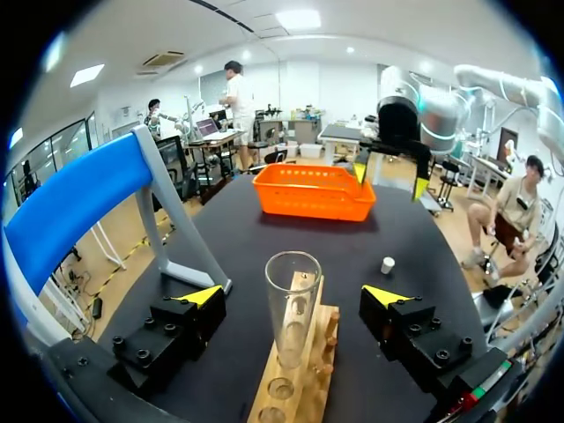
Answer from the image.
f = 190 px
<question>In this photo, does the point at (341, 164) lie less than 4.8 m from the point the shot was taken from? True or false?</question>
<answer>true</answer>
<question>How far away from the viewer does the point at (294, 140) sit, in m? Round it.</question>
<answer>3.6</answer>
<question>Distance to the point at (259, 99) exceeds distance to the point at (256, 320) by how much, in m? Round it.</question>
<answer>4.2</answer>
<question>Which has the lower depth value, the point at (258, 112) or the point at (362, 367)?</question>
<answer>point at (362, 367)</answer>
